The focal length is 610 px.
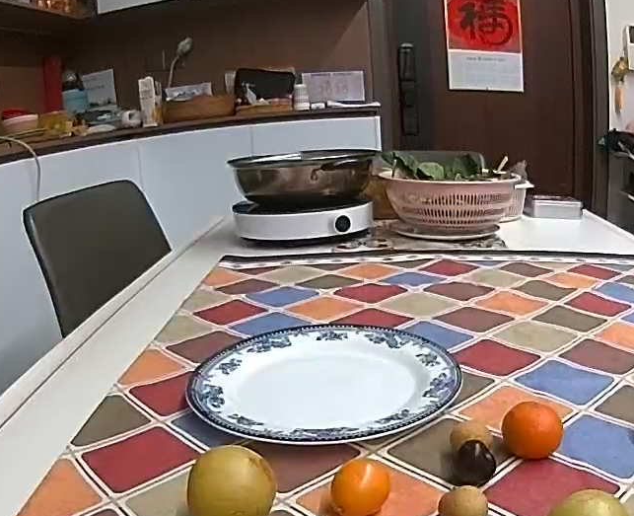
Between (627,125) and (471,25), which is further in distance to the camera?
(471,25)

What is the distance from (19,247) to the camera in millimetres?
1345

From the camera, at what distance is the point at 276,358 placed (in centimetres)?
53.4

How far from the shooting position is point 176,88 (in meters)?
2.400

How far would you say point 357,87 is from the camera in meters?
2.349

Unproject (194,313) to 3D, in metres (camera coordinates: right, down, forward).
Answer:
(-0.144, 0.063, 0.703)

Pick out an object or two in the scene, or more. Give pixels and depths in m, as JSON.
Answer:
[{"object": "steel pan", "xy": [303, 191], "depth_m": 1.008}]

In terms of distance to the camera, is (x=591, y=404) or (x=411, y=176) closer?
(x=591, y=404)

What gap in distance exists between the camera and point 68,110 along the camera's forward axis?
7.735 ft

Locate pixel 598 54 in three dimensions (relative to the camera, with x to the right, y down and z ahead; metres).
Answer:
(1.154, -0.919, 2.273)

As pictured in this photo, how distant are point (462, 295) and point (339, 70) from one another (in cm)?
183.3

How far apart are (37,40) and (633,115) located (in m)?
2.409

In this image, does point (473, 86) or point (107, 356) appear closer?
point (107, 356)

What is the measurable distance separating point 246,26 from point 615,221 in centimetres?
168.9

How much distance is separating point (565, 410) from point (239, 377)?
0.266m

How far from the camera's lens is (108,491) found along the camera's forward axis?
0.351 m

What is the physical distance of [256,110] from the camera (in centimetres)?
223.3

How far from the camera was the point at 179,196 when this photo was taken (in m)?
2.227
